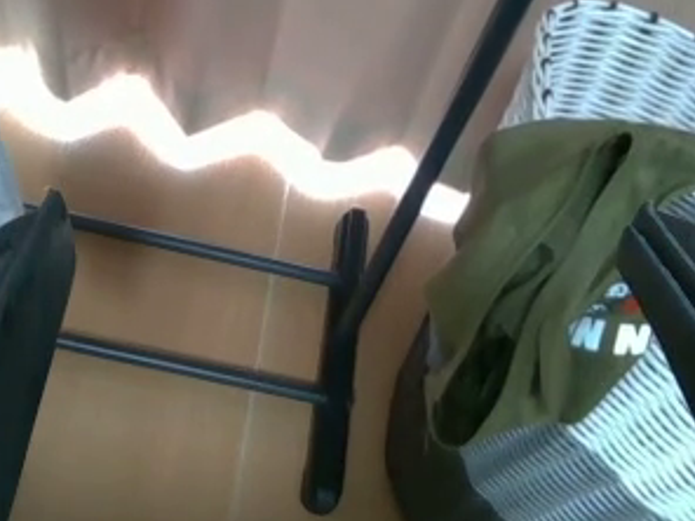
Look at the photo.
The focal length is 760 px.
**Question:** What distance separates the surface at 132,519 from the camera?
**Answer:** 723 mm

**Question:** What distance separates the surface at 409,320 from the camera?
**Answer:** 912 mm

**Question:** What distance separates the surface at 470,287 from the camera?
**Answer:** 473 mm

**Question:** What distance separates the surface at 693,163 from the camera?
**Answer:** 411 mm

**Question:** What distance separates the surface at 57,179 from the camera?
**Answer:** 902 mm

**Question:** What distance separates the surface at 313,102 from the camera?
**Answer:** 983 mm

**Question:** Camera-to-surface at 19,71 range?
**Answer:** 940 mm

